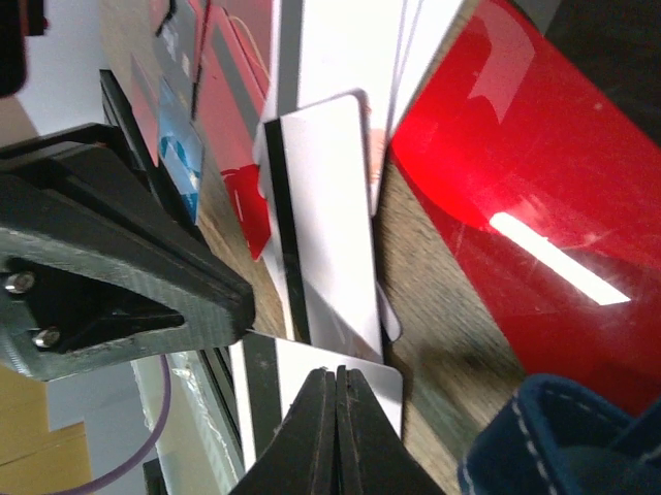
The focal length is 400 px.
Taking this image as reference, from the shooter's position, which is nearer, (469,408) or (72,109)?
(469,408)

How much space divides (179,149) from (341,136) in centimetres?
17.1

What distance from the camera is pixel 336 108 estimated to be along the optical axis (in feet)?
0.319

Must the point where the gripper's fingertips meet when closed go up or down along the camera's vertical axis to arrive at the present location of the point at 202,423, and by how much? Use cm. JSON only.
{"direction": "down", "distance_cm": 9.3}

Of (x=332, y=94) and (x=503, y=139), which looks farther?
(x=332, y=94)

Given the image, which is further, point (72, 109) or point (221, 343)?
point (72, 109)

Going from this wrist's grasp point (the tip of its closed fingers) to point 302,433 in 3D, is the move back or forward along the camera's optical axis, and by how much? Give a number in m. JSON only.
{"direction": "back", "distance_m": 0.031}

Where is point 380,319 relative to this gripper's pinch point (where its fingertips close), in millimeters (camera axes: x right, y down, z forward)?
(11, -16, 6)

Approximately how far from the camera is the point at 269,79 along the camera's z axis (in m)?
0.130

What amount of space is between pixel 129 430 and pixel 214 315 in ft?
9.936

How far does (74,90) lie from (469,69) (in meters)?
0.604

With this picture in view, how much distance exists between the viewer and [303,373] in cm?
11.3

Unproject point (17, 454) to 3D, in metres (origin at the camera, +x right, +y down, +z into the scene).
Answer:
(-1.927, 1.282, 2.473)

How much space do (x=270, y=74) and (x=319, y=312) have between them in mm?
77

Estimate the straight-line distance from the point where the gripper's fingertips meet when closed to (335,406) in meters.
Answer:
0.020

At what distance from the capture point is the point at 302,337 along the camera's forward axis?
0.448 feet

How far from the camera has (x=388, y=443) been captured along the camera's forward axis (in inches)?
2.37

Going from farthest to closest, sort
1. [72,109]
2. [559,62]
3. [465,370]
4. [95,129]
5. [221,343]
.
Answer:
[72,109]
[95,129]
[221,343]
[465,370]
[559,62]

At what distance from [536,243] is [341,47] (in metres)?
0.063

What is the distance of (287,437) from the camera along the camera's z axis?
63 mm

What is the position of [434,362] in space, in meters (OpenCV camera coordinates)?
(0.023, 0.025, 0.088)

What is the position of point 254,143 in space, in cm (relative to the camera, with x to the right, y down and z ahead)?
(-2.6, -3.7, 14.4)

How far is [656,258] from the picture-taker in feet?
0.167

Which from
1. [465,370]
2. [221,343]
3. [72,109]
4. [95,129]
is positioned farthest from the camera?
[72,109]

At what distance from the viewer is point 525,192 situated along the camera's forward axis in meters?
0.064

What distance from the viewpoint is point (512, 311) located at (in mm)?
70

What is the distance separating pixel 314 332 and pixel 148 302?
59mm
